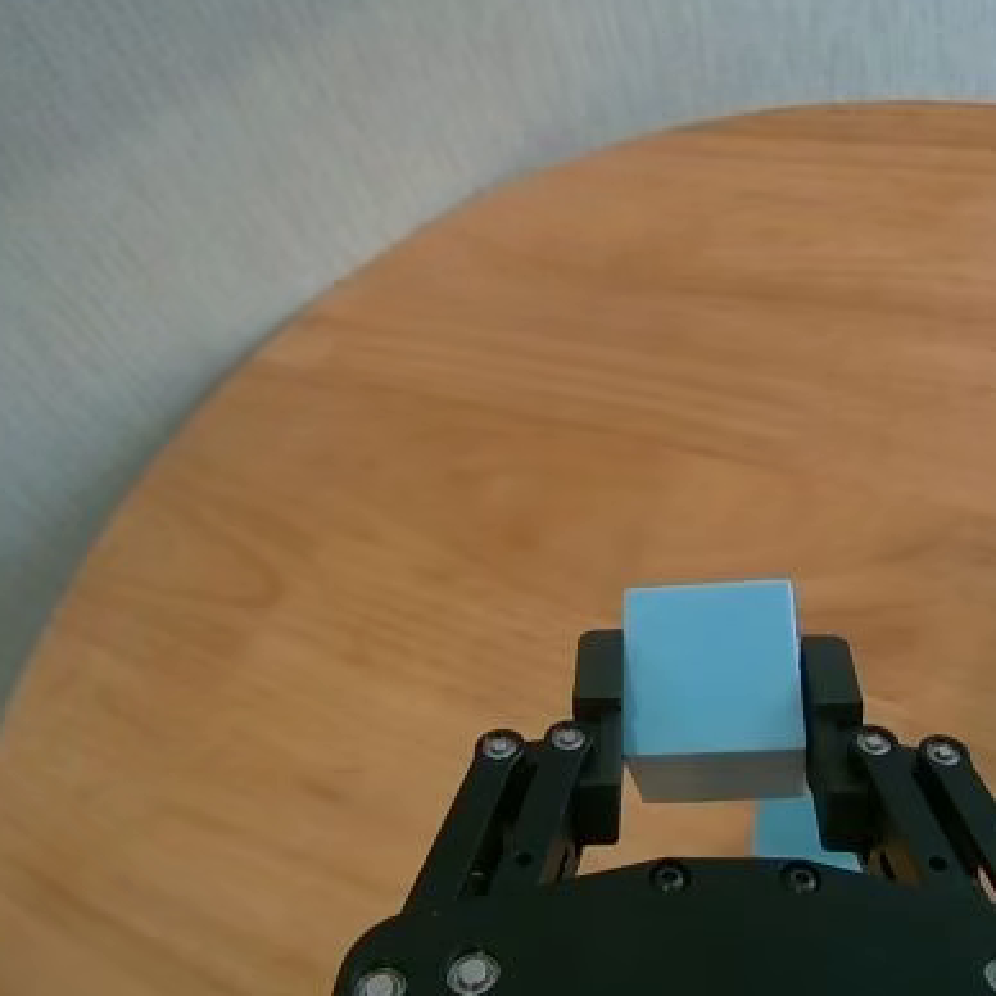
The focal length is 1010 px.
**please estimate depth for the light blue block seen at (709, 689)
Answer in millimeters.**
About 162 mm

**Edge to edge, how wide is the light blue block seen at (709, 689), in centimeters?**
About 2.8 cm

